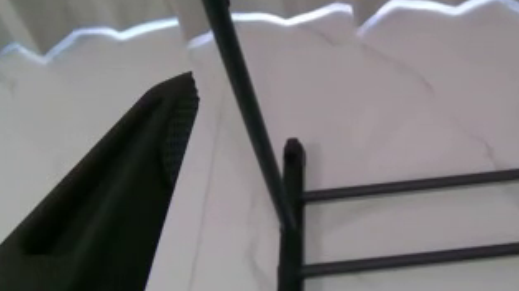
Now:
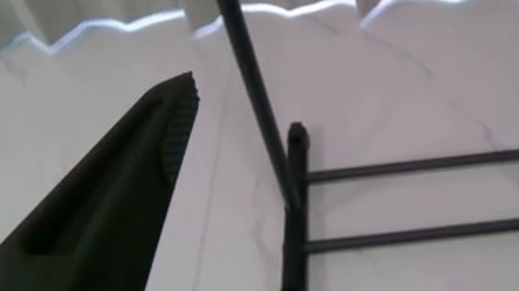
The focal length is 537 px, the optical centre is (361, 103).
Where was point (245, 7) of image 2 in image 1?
[239, 17]
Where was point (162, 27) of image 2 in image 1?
[156, 36]
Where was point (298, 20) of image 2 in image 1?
[294, 29]
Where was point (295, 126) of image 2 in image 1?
[290, 142]
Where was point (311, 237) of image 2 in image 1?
[307, 260]
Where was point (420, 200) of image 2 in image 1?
[420, 221]
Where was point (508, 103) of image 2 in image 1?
[510, 119]
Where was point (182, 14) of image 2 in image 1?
[176, 22]
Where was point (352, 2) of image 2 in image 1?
[350, 10]
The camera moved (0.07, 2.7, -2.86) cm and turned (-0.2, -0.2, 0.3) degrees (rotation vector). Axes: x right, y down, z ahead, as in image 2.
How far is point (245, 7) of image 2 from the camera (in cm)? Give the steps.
In image 1: (239, 17)
Lens distortion: small
Corrected for the turn = (239, 17) rotated by (0.2, 0.2, -0.3) degrees = (240, 16)
Shift in y = 16 - 7 = 9 px, too small to triangulate
Depth by eye ≈ 135.9 cm
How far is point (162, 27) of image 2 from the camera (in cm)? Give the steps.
In image 1: (156, 36)
Lens distortion: small
Corrected for the turn = (156, 36) rotated by (0.2, 0.2, -0.3) degrees = (158, 35)
Shift in y = 35 - 27 = 8 px, too small to triangulate
Depth by eye ≈ 136.4 cm
